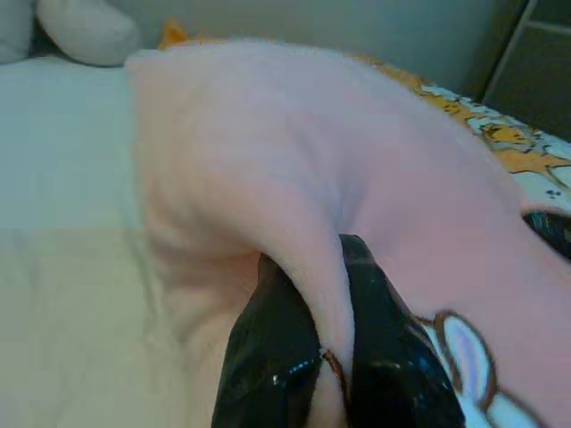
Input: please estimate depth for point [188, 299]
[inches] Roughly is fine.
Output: Roughly 5in.
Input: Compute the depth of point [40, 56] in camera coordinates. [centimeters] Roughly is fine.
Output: Roughly 88cm.
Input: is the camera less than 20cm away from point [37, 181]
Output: No.
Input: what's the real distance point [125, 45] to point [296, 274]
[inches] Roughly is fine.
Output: Roughly 40in.
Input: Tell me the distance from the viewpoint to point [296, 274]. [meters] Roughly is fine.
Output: Roughly 0.06m.
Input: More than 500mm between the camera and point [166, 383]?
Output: No.
